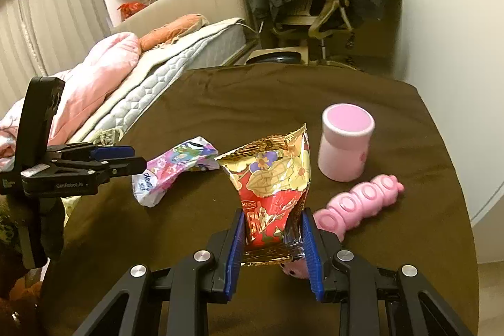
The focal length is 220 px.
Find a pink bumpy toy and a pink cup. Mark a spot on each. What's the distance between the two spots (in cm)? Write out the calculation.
Pink bumpy toy: at (367, 198), depth ≈ 17.7 cm
Pink cup: at (347, 124), depth ≈ 18.7 cm
Gap in the image plane ≈ 6.8 cm
Depth gap = 18.7 - 17.7 = 1.0 cm
Total distance = √(gap in the image plane² + depth gap²) = √(6.8² + 1.0²) = 6.9 cm
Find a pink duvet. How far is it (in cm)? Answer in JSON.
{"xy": [115, 56], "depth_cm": 66.6}
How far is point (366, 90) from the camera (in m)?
0.329
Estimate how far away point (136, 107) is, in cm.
54.0
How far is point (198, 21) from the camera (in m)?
1.075
